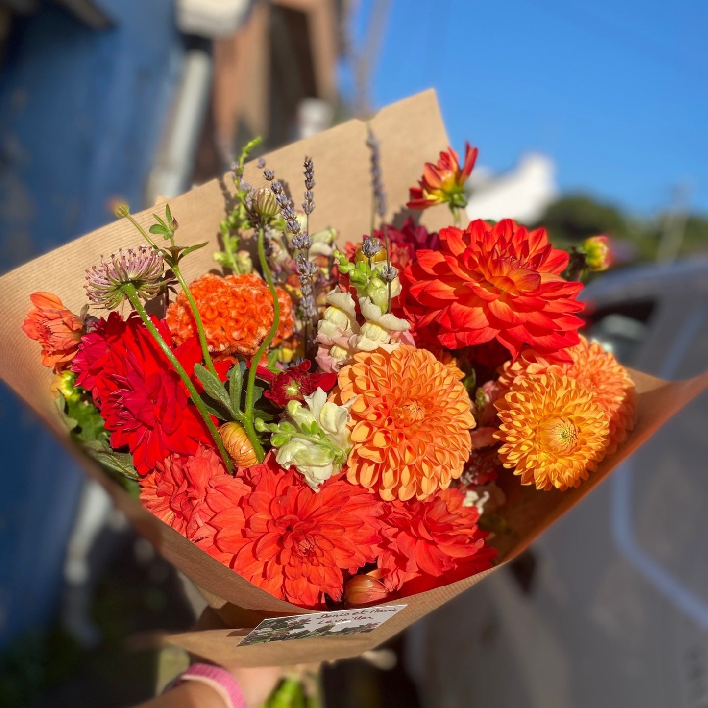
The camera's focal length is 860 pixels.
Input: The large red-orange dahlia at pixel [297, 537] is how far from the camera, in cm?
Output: approx. 43.8 centimeters
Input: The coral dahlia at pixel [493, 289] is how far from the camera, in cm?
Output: approx. 45.5 centimeters
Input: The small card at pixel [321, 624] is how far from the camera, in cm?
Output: approx. 45.3 centimeters
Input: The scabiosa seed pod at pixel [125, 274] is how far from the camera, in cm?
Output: approx. 43.0 centimeters
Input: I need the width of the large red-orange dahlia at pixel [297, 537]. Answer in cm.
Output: approx. 9.2 centimeters
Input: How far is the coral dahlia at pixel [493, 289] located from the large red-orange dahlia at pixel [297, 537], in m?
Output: approx. 0.164 meters
